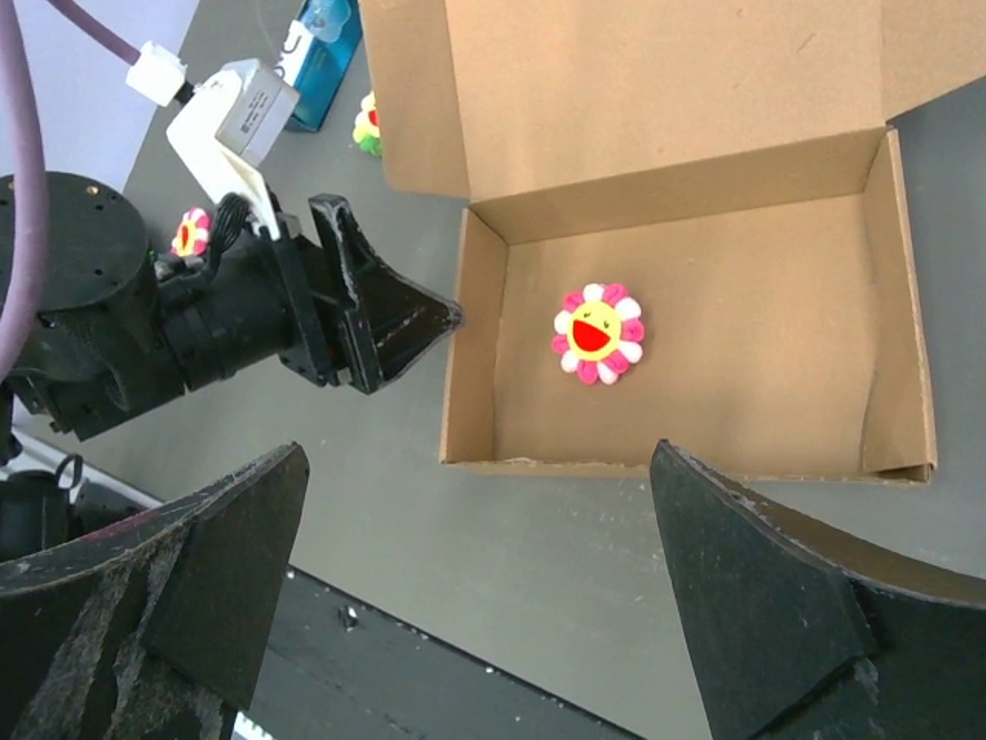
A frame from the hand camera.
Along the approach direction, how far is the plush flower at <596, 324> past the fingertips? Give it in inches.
Around 8.0 inches.

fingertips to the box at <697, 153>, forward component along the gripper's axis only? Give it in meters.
Around 0.249 meters.

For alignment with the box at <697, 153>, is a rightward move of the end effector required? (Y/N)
Y.

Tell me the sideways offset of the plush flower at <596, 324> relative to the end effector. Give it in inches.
Right: 2.9 inches.

